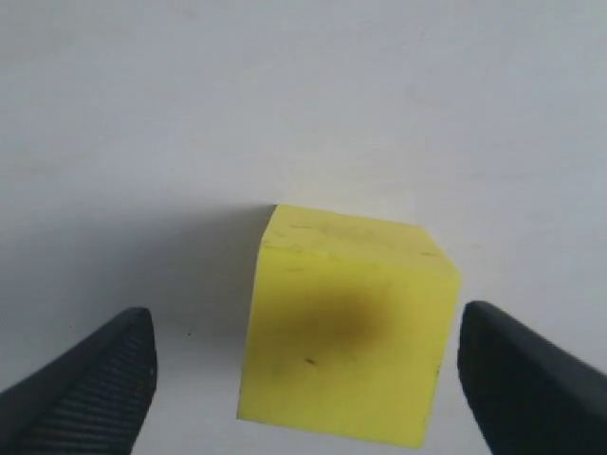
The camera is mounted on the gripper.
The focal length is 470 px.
(1) Is the large cube located at (355,294) more than 0.97 in wide, edge to edge? Answer in JSON.
Solution: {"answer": true}
(2) Give me the range from the camera to the large cube located at (355,294). In inches, please. No need to be exact. Answer in JSON.
Solution: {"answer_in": 6}
